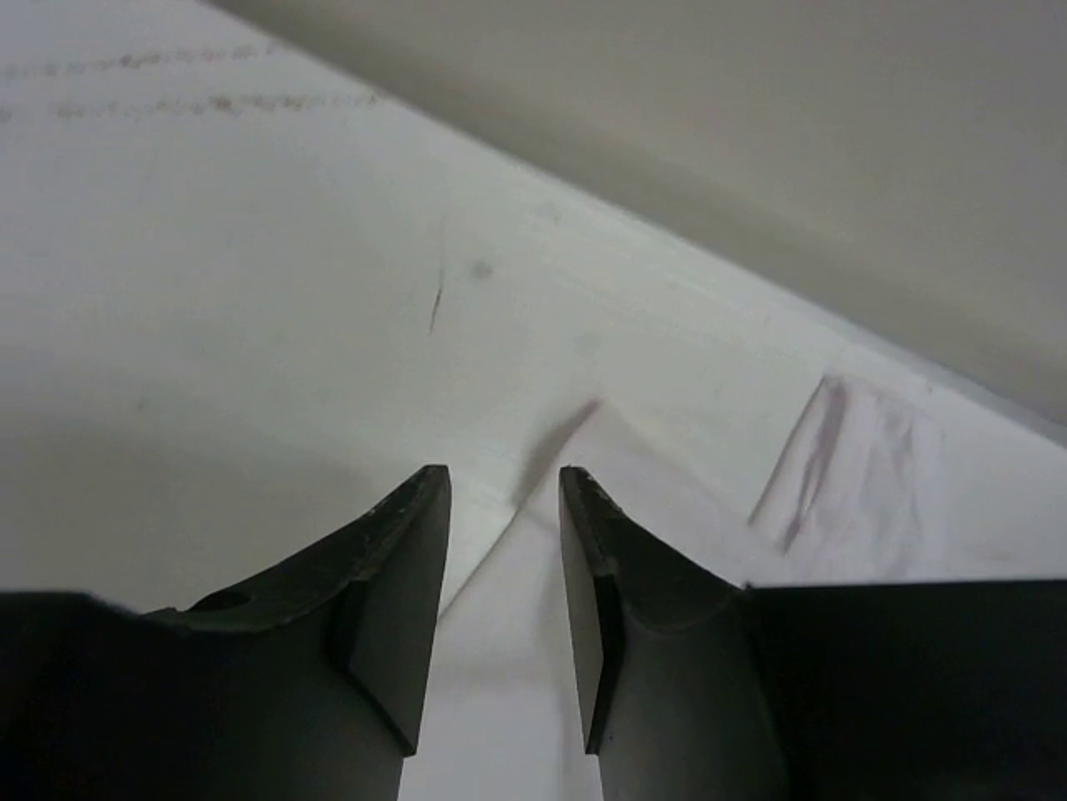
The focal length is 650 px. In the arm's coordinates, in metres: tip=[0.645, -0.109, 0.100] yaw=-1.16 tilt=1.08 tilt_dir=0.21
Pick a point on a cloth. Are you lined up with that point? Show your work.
Cloth: pixel (502, 725)
Going straight down, the gripper lands at: (430, 493)
Offset right in the image ≈ 0.026 m
Offset up in the image ≈ -0.077 m
Image right, in the arm's axes = (cos(yaw), sin(yaw)) = (cos(-1.16), sin(-1.16)) = (0.399, -0.917)
Image up, in the arm's axes = (-sin(yaw), cos(yaw)) = (0.917, 0.399)
Move = offset right × image right + offset up × image up = 0.026 × (0.399, -0.917) + (-0.077) × (0.917, 0.399) = (-0.060, -0.055) m
New position = tip + move = (0.645, -0.109) + (-0.060, -0.055) = (0.585, -0.164) m
Length of the move = √((-0.060)² + (-0.055)²) = 0.081 m
Lined up (within 0.02 m)? 0.081 ≥ 0.02, so no
